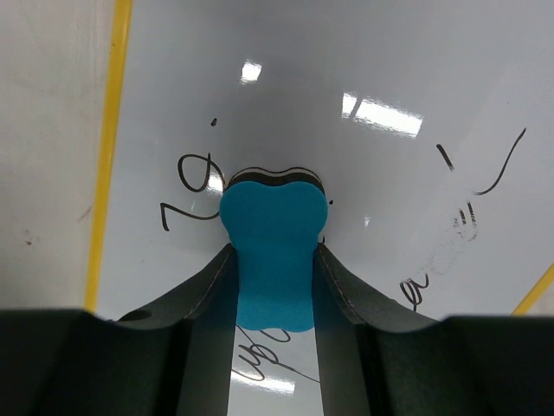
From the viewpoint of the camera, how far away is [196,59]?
12.6 cm

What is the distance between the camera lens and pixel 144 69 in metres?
0.13

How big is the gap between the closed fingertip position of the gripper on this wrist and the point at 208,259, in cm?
3.5

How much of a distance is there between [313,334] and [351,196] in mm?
82

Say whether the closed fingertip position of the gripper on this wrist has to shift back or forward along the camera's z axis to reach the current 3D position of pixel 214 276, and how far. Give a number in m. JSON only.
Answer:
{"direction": "back", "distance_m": 0.046}

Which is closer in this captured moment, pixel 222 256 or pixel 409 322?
pixel 409 322

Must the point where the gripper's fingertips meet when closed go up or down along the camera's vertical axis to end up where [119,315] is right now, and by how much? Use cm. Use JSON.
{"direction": "down", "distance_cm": 3.8}

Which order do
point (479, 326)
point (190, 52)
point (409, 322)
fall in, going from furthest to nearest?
point (190, 52), point (409, 322), point (479, 326)

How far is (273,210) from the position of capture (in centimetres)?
12.3

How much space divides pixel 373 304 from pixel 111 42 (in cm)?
12.7

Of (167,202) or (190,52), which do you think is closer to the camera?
(190,52)

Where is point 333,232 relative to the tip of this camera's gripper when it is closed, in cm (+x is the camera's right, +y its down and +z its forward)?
(2.7, -0.8, 0.6)

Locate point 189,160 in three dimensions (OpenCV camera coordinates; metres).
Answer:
(-0.037, -0.022, 0.142)

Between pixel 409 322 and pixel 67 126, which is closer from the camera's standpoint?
pixel 409 322

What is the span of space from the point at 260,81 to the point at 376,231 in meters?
0.08

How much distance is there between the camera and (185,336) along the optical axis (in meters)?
0.06

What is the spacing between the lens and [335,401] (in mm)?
88

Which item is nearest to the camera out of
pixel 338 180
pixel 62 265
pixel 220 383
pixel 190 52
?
pixel 220 383

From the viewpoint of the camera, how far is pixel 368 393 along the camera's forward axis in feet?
0.20

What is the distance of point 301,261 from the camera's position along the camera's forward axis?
5.21 inches

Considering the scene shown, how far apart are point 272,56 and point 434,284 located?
13.1cm

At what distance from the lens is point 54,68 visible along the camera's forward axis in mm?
128

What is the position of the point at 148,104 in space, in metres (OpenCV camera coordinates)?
(-0.051, -0.043, 0.133)

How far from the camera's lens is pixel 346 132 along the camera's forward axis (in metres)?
0.14

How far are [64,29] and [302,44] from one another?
8.7cm

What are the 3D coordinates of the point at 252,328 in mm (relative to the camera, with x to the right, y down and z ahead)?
(-11, 51, 148)

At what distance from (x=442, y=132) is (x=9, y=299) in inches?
8.87
